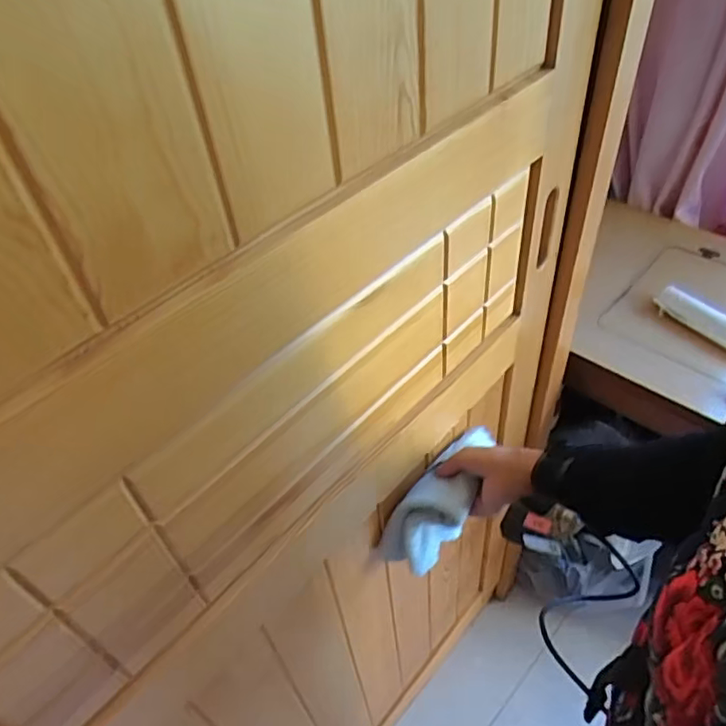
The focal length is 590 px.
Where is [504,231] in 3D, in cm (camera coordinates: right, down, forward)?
(13.7, -12.8, 57.2)

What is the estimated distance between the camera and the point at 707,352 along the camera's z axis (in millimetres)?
870

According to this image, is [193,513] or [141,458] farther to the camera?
[193,513]

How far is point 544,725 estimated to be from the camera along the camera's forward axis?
1193 millimetres

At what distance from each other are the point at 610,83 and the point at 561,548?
42.7 cm

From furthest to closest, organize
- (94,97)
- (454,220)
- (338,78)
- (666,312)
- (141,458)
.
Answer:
(666,312)
(454,220)
(338,78)
(141,458)
(94,97)

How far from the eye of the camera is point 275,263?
34.7 cm

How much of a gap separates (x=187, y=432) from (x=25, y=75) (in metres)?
0.210

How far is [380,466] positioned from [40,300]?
0.392 m

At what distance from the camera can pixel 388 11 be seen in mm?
347

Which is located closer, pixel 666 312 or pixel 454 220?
pixel 454 220

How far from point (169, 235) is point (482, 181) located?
294mm

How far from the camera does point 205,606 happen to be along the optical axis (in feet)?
1.520

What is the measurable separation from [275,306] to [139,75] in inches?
5.95

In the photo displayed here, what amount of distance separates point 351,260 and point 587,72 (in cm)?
31.3

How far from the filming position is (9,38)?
21.1 centimetres

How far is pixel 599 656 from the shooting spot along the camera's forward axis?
1249mm

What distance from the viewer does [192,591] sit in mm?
443

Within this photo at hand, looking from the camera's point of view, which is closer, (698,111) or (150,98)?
(150,98)

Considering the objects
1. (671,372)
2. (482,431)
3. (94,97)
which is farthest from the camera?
(671,372)

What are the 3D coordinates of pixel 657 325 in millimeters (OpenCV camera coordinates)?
(462, -59, 926)

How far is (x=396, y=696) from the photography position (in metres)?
1.094

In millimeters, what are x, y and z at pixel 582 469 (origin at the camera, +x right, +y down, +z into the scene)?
(194, 94, 522)
